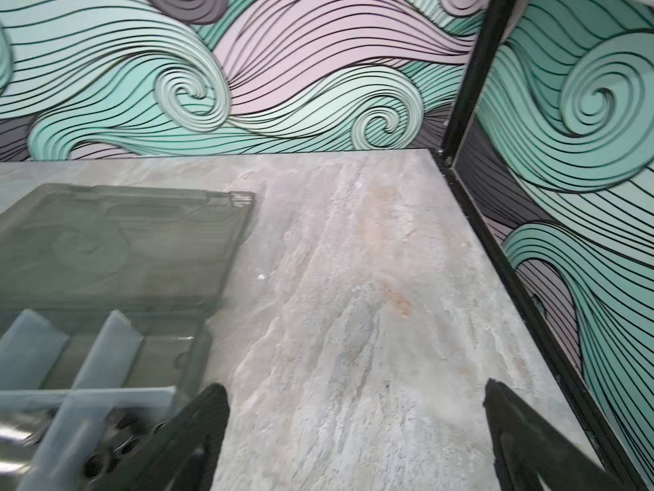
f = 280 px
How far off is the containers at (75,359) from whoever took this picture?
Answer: The camera is 0.273 metres from the containers at (75,359).
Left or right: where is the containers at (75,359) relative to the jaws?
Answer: Should be left.
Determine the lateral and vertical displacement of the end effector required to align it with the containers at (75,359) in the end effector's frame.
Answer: The sideways and vertical offset from the gripper's axis to the containers at (75,359) is 0.268 metres left and 0.134 metres down.
